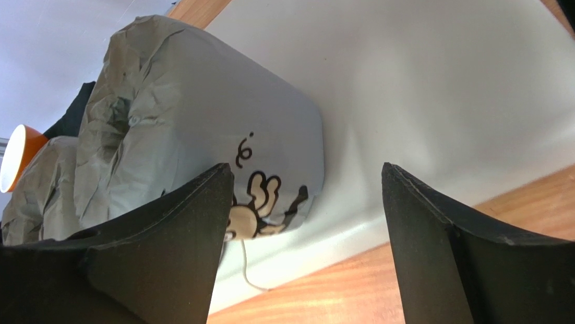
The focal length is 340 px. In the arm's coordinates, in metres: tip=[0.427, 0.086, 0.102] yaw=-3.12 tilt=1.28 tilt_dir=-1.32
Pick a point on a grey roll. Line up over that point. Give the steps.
Grey roll: at (196, 144)
Going straight down, the gripper lands at: (370, 189)
Gap right in the image: about -0.029 m
Gap up in the image: about 0.011 m
Image right, in the arm's axes = (cos(yaw), sin(yaw)) = (cos(-3.12), sin(-3.12)) = (-1.000, -0.022)
Image up, in the arm's axes = (-sin(yaw), cos(yaw)) = (0.022, -1.000)
Move = gap right * image right + gap up * image up = -0.029 * (-1.000, -0.022) + 0.011 * (0.022, -1.000) = (0.029, -0.010) m
Goal = tip + move = (0.427, 0.086) + (0.029, -0.010) = (0.456, 0.076) m
Length of the move = sqrt(0.029^2 + (-0.010)^2) = 0.031 m
Lined up to begin with (within 0.02 m)? 0.031 >= 0.02, so no
